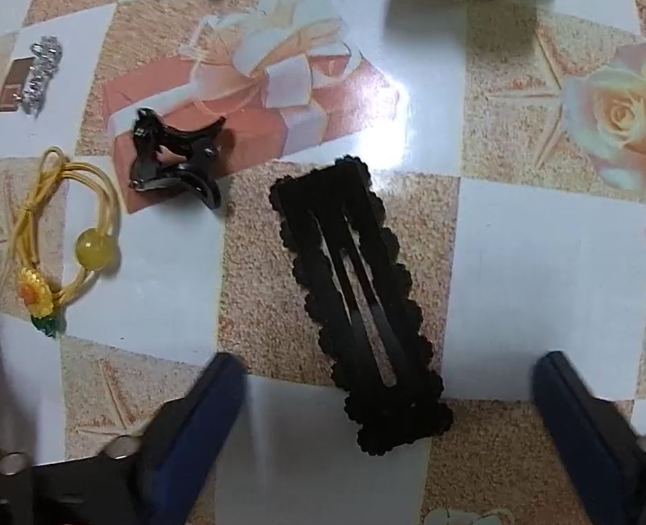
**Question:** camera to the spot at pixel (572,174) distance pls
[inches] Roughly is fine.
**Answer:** It's about 4 in away.

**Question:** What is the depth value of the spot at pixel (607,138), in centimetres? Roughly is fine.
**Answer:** Estimated at 11 cm.

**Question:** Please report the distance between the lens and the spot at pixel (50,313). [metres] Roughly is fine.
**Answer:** The depth is 0.13 m.

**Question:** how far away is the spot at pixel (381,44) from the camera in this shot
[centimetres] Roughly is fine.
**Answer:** Somewhere near 12 cm.

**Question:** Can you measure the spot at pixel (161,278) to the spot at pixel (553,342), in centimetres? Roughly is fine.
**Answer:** 12 cm

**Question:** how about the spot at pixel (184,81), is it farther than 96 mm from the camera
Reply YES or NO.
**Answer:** YES

